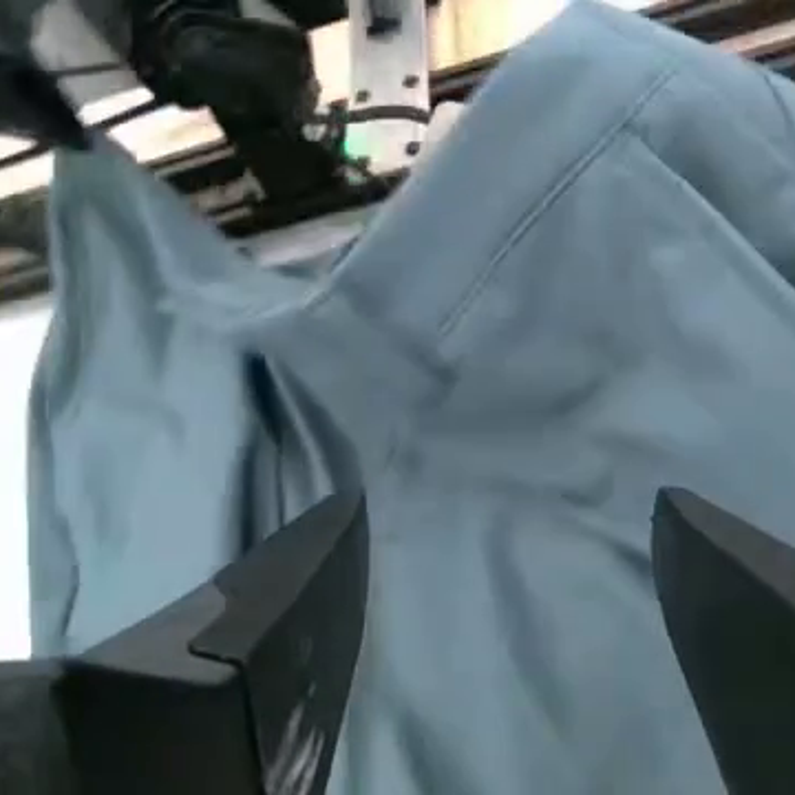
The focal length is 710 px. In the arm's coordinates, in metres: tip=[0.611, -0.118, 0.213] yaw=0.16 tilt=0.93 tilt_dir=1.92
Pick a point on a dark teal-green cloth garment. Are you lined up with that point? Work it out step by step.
Dark teal-green cloth garment: pixel (654, 299)
Spot straight below the gripper: (590, 692)
Offset right in the picture: about 0.042 m
Offset up in the picture: about 0.132 m
Picture right, in the arm's axes = (cos(yaw), sin(yaw)) = (cos(0.16), sin(0.16)) = (0.987, 0.159)
Picture up, in the arm's axes = (-sin(yaw), cos(yaw)) = (-0.159, 0.987)
Move = offset right * picture right + offset up * picture up = 0.042 * (0.987, 0.159) + 0.132 * (-0.159, 0.987) = (0.020, 0.137) m
Target = tip + move = (0.611, -0.118) + (0.020, 0.137) = (0.631, 0.019) m
Distance to move = sqrt(0.020^2 + 0.137^2) = 0.138 m
Lined up (within 0.02 m)? 0.138 >= 0.02, so no
